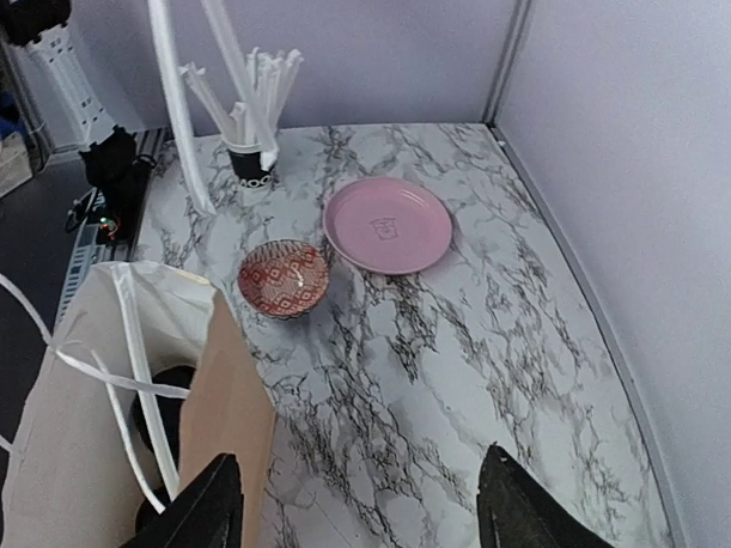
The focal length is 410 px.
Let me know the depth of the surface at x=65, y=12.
38.3 centimetres
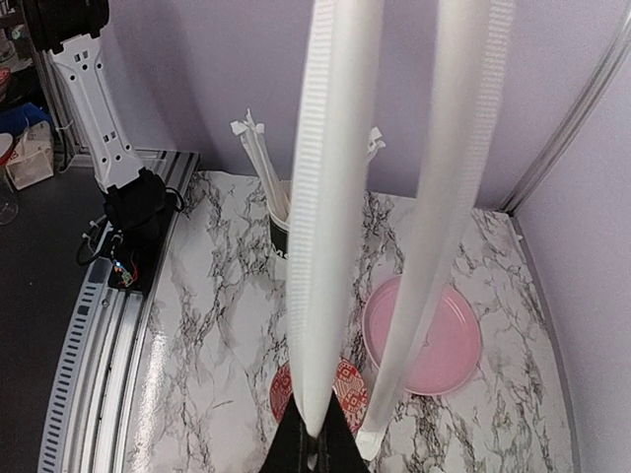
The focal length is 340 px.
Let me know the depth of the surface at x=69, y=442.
31.1 centimetres
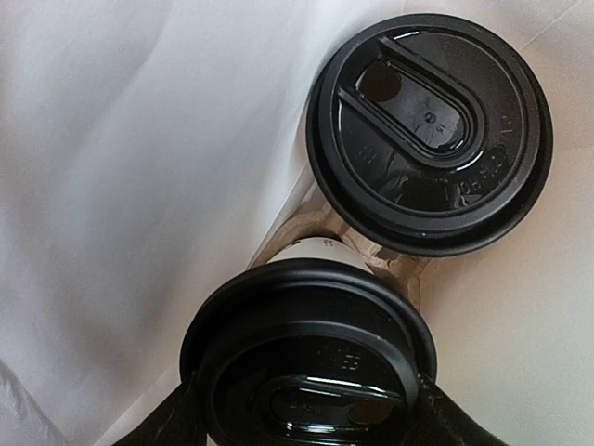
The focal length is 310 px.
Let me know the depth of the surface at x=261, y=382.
7.6 centimetres
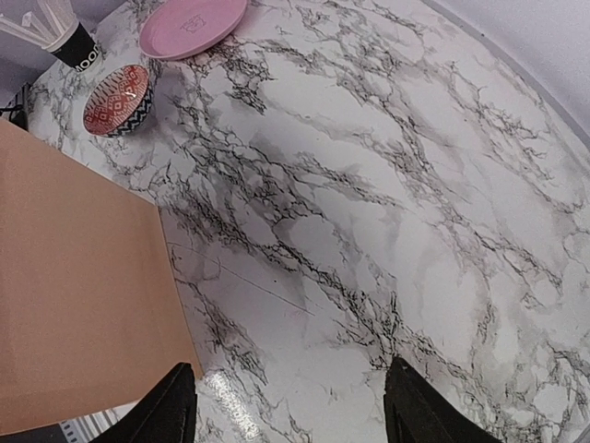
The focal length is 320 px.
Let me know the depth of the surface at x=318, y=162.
34.5 centimetres
